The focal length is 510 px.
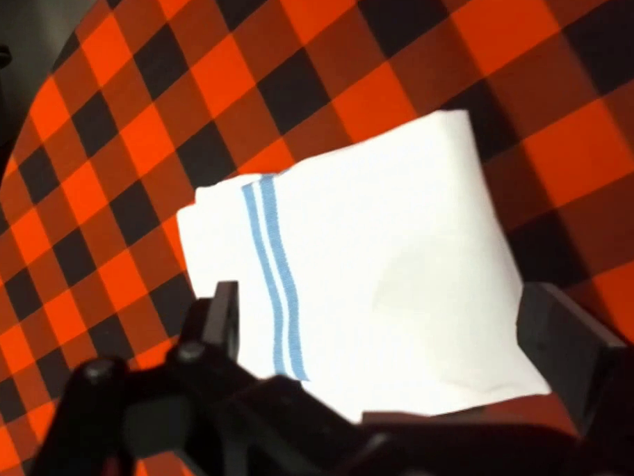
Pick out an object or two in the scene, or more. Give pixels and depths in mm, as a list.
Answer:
- towel (363,255): 306 mm

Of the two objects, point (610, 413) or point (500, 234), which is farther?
point (500, 234)

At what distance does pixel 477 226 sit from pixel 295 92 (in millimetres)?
144

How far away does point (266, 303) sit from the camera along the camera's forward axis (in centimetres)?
34.5

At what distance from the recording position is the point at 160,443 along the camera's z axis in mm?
112

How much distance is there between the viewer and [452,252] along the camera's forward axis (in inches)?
11.05

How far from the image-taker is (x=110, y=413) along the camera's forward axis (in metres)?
0.09

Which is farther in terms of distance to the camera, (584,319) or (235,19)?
(235,19)

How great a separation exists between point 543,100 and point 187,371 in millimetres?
245

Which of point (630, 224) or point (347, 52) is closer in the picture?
point (630, 224)

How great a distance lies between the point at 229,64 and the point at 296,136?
7.2cm

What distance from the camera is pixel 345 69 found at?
0.32 meters

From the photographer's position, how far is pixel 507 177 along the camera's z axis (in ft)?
0.95

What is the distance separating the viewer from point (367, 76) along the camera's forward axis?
0.31 m

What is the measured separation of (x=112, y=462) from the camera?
8.2cm

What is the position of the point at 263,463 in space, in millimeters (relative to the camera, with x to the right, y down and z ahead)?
(-10, 43, 98)

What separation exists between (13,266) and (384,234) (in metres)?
0.37

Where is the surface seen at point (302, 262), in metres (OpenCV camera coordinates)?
(-0.010, 0.016, 0.327)
